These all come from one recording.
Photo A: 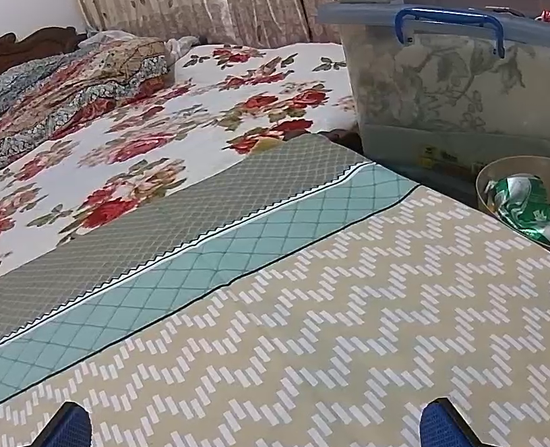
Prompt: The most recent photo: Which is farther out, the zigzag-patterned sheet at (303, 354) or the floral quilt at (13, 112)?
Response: the floral quilt

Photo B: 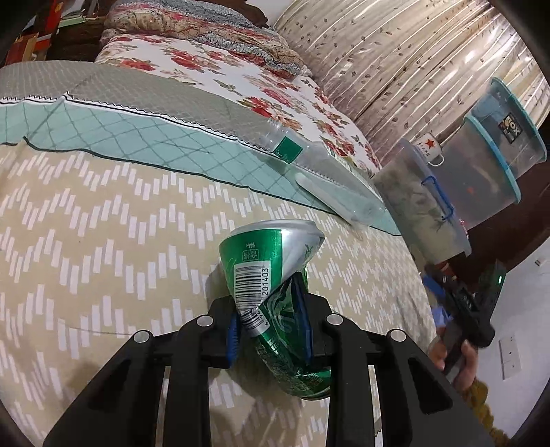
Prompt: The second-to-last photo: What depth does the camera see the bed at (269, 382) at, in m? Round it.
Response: 0.25 m

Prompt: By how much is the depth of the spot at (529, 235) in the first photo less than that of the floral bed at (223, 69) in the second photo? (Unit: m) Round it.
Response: 0.31 m

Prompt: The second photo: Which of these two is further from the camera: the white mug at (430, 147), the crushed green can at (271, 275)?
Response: the white mug

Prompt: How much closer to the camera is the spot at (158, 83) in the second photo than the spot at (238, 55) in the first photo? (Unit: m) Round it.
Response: 1.26 m

